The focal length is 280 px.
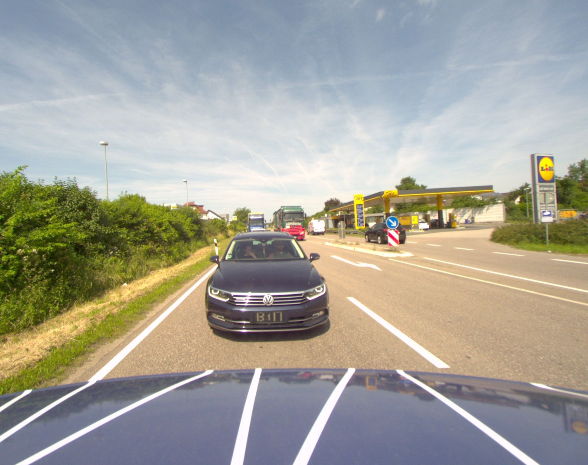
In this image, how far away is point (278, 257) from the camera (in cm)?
574

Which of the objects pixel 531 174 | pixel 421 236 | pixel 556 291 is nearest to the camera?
pixel 556 291

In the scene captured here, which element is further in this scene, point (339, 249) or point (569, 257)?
point (339, 249)

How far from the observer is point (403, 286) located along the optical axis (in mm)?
7846

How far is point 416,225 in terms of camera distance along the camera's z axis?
4044 cm

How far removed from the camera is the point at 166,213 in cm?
1876

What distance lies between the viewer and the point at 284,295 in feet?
12.1

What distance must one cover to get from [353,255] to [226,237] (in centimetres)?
3142

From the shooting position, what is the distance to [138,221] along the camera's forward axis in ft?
42.1

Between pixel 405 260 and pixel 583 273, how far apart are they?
16.4ft

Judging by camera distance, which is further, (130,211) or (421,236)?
(421,236)

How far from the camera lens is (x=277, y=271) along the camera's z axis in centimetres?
463

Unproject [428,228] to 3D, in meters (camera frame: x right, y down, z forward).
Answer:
(19.02, -0.56, 43.20)

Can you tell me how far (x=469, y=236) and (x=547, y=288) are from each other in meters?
23.1

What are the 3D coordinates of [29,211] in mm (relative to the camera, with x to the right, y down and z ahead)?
(-7088, -548, 6481)

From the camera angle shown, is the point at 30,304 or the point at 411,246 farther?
the point at 411,246

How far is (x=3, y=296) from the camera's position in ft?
17.5

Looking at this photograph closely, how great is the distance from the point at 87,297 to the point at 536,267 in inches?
581

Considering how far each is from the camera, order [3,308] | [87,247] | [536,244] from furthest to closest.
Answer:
1. [536,244]
2. [87,247]
3. [3,308]

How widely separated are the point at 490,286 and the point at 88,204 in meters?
13.1

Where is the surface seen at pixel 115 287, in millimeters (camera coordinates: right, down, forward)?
(-6211, 1894, 8785)

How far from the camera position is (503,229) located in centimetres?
2251

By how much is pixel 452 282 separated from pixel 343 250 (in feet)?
32.9
